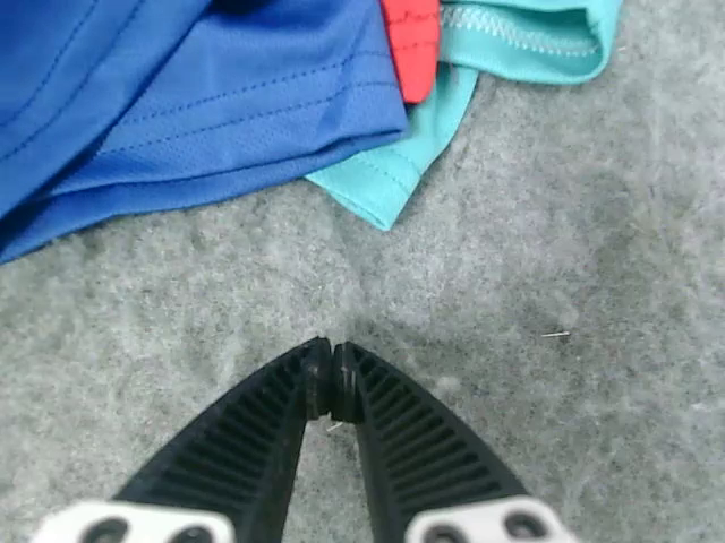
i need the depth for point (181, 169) The camera is separated from point (181, 169) by 14.0 cm.
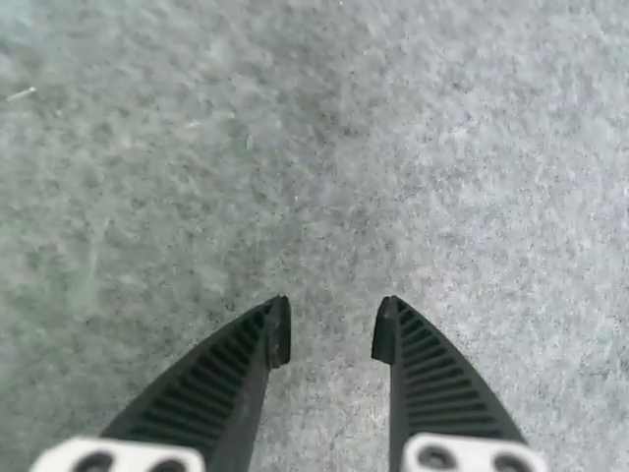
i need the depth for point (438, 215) The camera is separated from point (438, 215) by 17.0 cm.
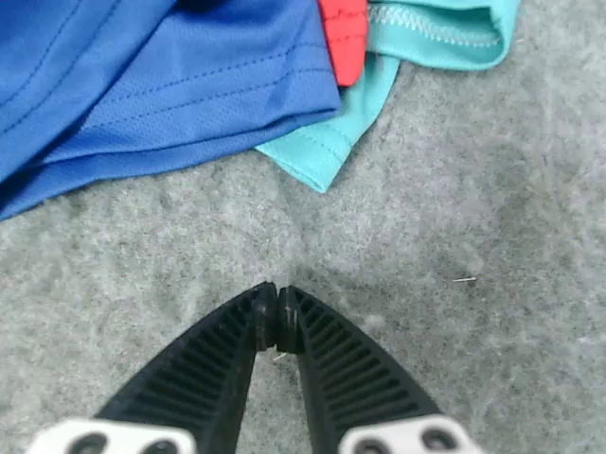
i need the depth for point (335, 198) The camera is separated from point (335, 198) by 14.9 cm.
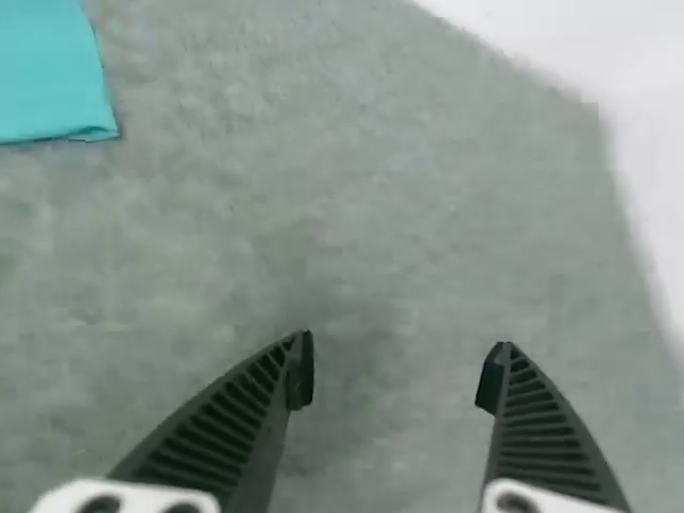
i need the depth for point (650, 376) The camera is separated from point (650, 376) by 35.7 cm.
